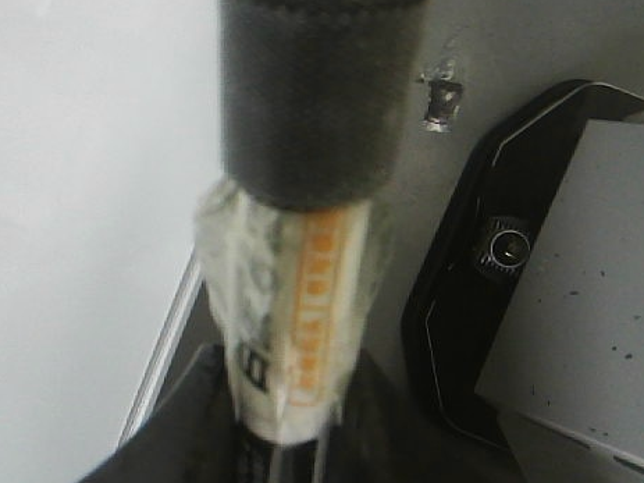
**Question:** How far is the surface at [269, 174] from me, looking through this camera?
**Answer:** 79 mm.

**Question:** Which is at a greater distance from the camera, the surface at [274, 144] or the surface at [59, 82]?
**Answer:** The surface at [59, 82].

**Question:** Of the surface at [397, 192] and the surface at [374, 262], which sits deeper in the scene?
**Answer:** The surface at [397, 192].

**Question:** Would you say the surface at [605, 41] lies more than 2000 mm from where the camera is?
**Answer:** Nope.

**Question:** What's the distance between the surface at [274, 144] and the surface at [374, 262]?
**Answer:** 24 mm.

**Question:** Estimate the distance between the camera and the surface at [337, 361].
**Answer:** 96 mm.

